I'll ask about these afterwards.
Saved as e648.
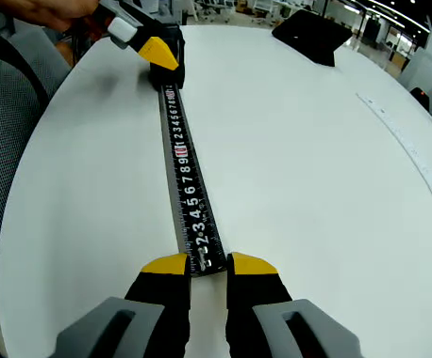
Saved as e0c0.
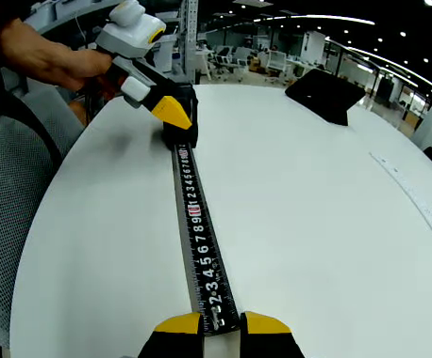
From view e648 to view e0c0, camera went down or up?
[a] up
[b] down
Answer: [a]
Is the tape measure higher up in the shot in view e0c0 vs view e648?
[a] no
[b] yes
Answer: [a]
